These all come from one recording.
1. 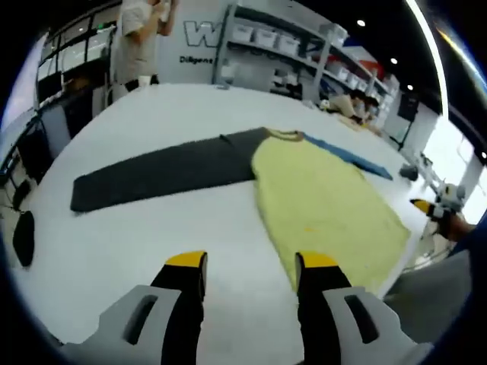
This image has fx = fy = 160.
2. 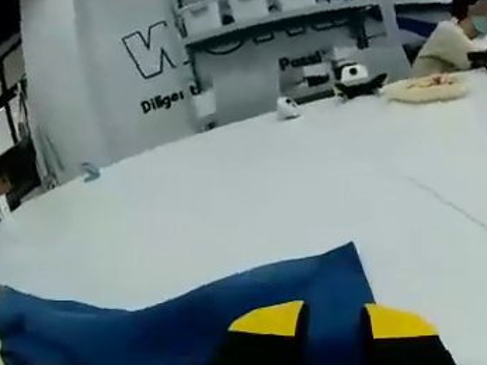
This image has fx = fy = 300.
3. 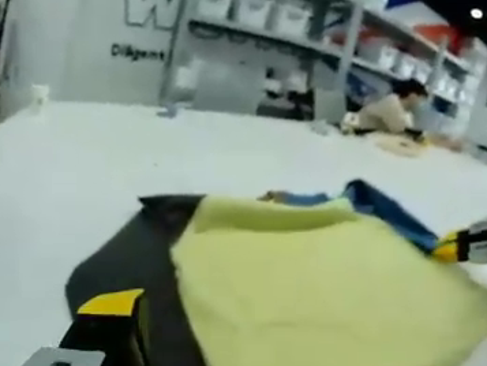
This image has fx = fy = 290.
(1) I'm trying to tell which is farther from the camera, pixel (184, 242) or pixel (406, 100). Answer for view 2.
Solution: pixel (406, 100)
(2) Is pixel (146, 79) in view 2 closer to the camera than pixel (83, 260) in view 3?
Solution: no
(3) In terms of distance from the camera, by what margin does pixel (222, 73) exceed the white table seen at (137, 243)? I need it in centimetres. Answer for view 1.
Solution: 159.0
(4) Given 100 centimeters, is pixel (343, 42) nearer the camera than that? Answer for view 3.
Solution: no
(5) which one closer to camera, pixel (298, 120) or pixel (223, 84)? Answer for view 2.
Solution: pixel (298, 120)
